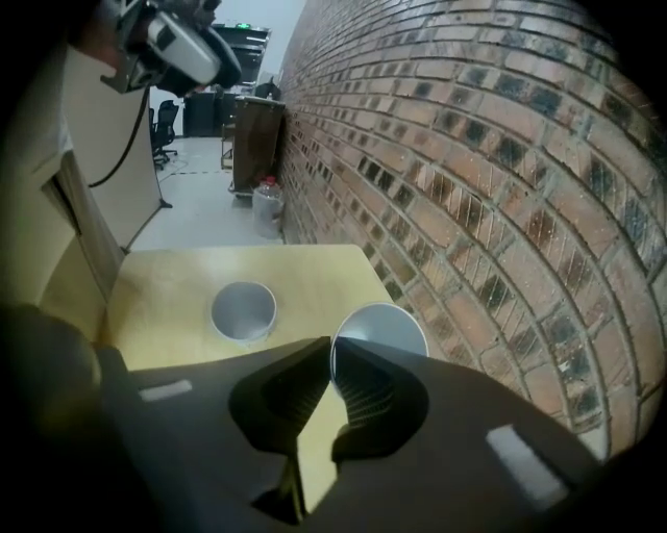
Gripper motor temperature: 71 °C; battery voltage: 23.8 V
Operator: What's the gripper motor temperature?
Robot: The gripper motor temperature is 71 °C.
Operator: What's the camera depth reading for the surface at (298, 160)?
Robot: 38.0 inches
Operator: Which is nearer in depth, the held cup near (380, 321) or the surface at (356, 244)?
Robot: the held cup near (380, 321)
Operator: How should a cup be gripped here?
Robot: Gently, by the rim.
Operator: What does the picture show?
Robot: A dark two-fingered gripper is over a pale wooden table with two grey-white cups, next to a brick wall, with an office-like room behind.
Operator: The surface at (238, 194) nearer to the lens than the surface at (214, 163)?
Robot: yes
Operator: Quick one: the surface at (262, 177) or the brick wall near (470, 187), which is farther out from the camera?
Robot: the surface at (262, 177)
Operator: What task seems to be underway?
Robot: The gripper seems to be picking up or moving a cup on a table.
